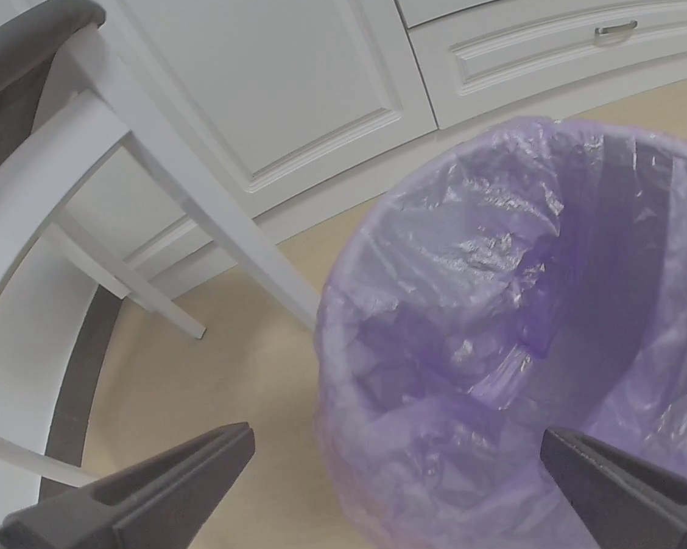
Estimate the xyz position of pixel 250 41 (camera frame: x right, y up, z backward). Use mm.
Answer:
(-141, 325, -381)

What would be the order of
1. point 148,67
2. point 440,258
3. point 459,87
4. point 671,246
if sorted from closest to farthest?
point 671,246 < point 440,258 < point 148,67 < point 459,87

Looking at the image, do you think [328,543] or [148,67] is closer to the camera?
[328,543]

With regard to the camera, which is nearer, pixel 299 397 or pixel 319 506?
pixel 319 506

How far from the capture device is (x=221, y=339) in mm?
571

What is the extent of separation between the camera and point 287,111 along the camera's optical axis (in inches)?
18.31

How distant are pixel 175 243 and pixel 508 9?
72.9cm

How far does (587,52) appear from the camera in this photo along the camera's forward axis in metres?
0.394

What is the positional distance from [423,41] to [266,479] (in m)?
0.653

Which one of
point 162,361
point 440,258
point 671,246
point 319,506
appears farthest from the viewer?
point 162,361

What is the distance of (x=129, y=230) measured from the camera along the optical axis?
57.8 cm

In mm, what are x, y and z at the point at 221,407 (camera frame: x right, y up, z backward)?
(-199, -209, -472)

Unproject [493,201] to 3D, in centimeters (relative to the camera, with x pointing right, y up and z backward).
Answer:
(9.3, 4.6, -18.0)

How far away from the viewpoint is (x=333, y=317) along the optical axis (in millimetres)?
148

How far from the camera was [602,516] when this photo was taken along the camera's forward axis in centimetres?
4.6

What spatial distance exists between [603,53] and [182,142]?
69.6 centimetres

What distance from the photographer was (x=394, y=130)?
0.505 metres

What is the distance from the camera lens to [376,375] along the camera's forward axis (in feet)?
0.465

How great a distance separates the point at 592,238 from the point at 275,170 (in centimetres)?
49.7

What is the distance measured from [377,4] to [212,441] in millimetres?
512

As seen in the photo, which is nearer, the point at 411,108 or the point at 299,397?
the point at 299,397

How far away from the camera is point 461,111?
486 mm

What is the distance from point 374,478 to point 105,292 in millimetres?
1055
